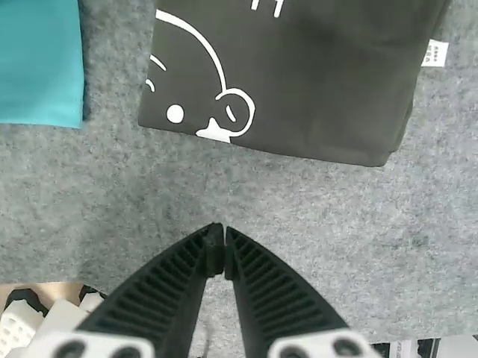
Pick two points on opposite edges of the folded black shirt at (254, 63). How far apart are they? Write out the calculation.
Physical size ≈ 15.3 cm
Edge pixels: (151, 51), (415, 84)
Size in the image = √((415 - 151)² + (84 - 51)²) = 266 px
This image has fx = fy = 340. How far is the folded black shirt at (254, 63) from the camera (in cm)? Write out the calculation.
Distance from the camera = focal length × physical size / size in the image = 340 × 15.3 / 266 = 19.6 cm
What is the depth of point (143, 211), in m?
0.242
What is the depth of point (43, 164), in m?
0.226
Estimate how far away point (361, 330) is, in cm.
29.4
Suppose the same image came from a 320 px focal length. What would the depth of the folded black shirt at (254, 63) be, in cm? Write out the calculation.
Distance from the camera = focal length × physical size / size in the image = 320 × 15.3 / 266 = 18.4 cm
